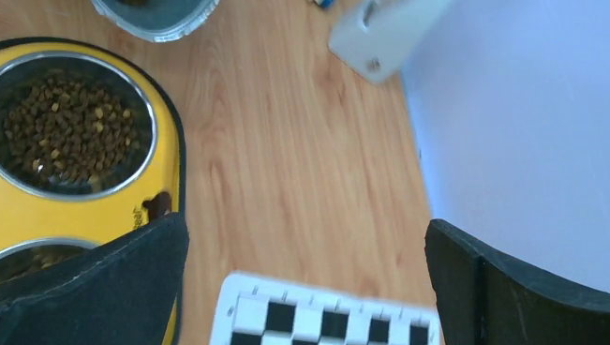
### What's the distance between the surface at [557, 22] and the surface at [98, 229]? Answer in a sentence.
The real-world distance between the surface at [557, 22] and the surface at [98, 229] is approximately 56.9 centimeters.

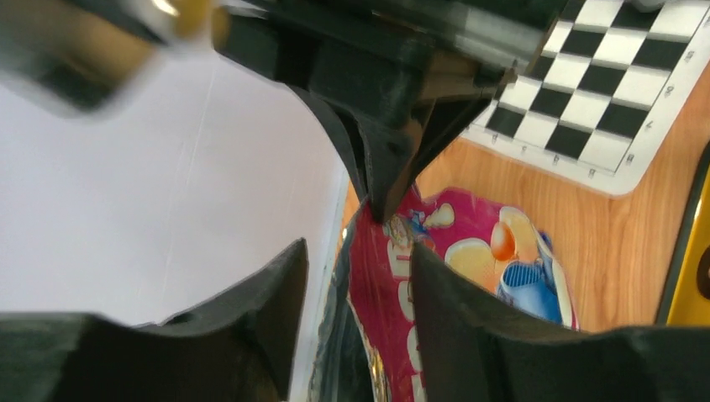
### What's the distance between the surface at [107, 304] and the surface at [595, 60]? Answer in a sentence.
The real-world distance between the surface at [107, 304] and the surface at [595, 60] is approximately 55.5 centimeters.

